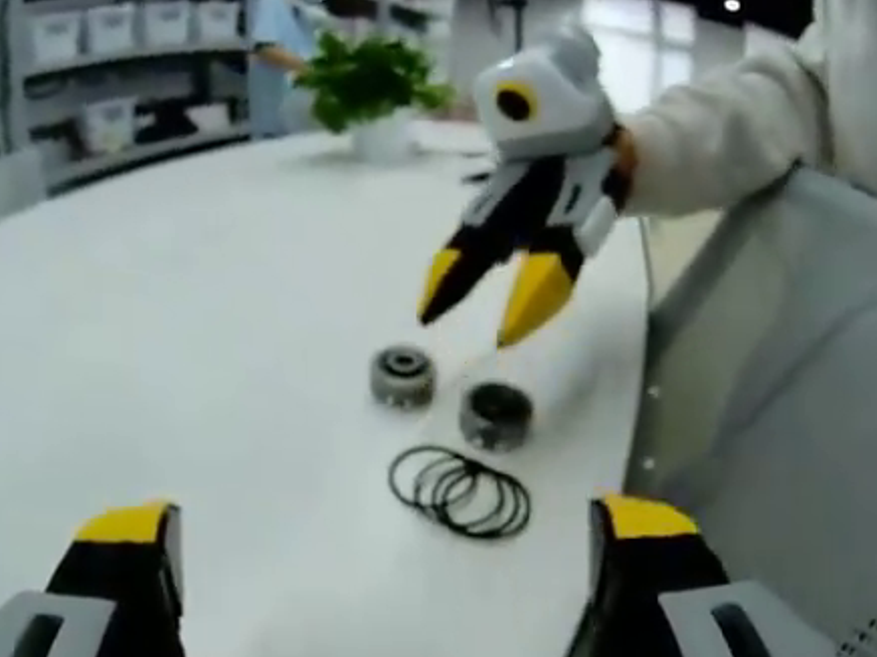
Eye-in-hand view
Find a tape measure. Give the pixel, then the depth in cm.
I can't answer that: there isn't a tape measure in the photo.
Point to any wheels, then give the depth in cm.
(405, 376), 25.2 cm
